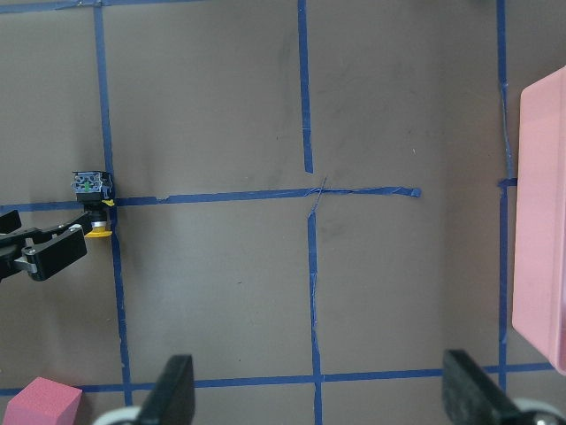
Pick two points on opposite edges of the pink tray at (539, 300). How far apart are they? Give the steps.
Physical size ~ 29.7 cm
Opposite edges: (539, 81), (539, 350)
Size in the image = 350 - 81 = 269 px
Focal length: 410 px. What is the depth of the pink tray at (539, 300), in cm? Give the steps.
Depth = focal length * physical size / size in the image = 410 * 29.7 / 269 = 45.3 cm
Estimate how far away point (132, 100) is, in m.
0.496
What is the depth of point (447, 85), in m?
0.494
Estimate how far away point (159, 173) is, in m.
0.502
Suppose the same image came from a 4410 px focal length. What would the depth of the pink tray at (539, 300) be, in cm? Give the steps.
Depth = focal length * physical size / size in the image = 4410 * 29.7 / 269 = 486.9 cm
